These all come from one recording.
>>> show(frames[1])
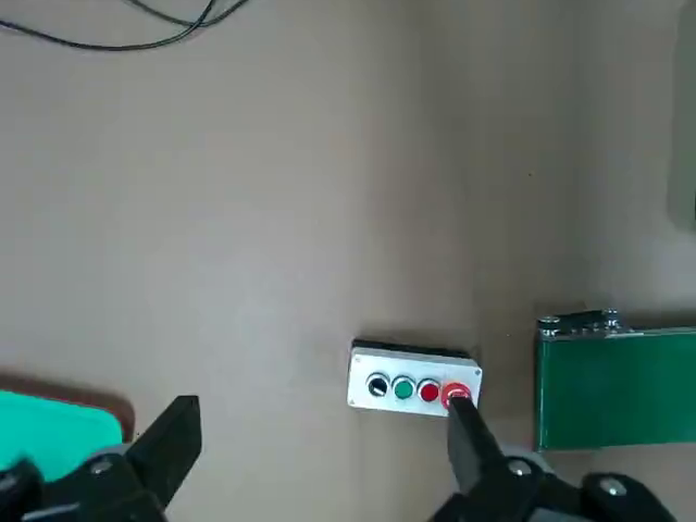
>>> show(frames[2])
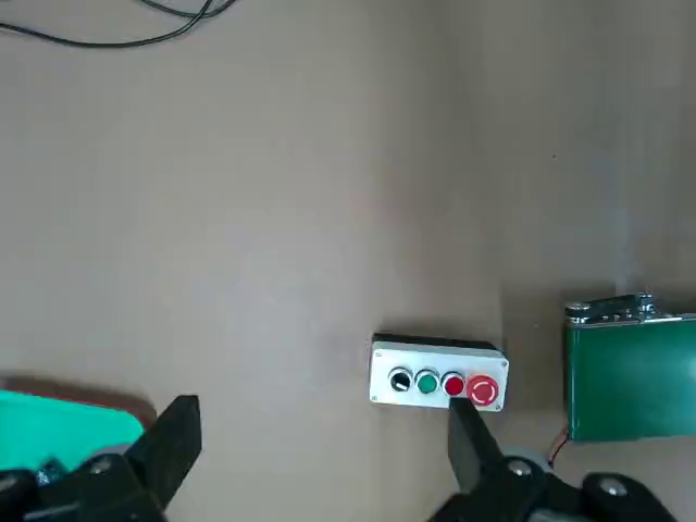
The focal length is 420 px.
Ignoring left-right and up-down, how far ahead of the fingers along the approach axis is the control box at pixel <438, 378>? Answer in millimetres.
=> around 353 mm
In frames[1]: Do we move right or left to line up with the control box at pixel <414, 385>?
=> right
